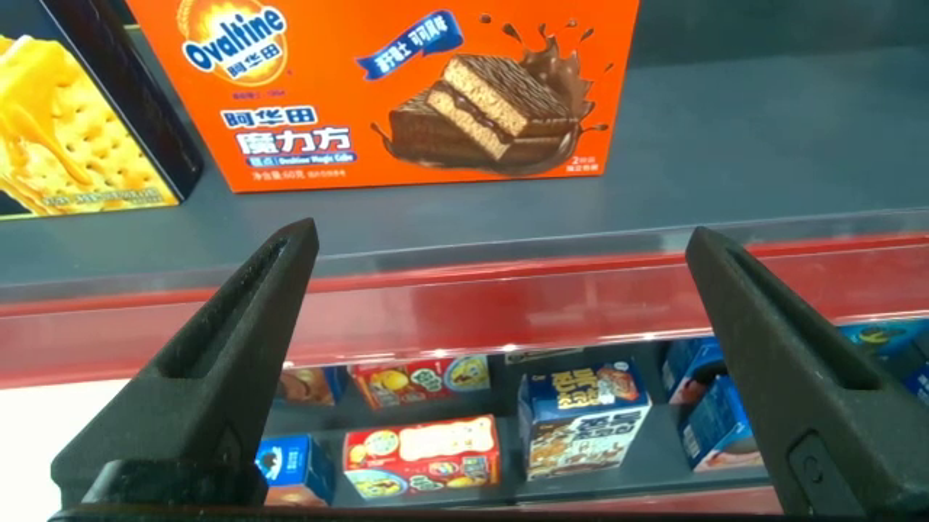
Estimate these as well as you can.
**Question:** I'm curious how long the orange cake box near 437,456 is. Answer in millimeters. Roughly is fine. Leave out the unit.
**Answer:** 140

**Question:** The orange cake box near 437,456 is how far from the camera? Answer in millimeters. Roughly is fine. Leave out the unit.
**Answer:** 423

